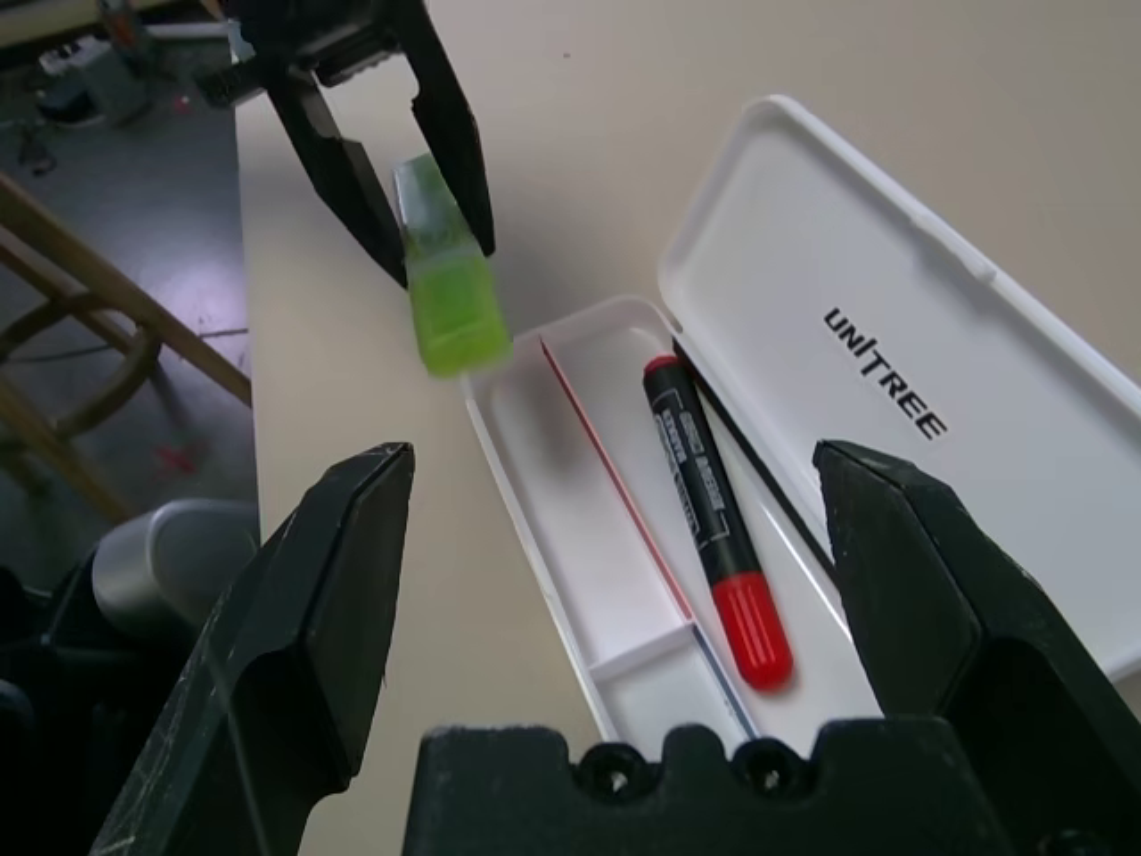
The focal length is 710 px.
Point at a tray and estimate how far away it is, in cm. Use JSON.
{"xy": [553, 448], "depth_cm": 26.4}
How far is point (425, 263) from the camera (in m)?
0.23
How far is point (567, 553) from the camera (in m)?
0.24
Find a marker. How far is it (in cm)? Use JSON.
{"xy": [715, 518], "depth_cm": 22.8}
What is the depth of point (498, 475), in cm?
26.0
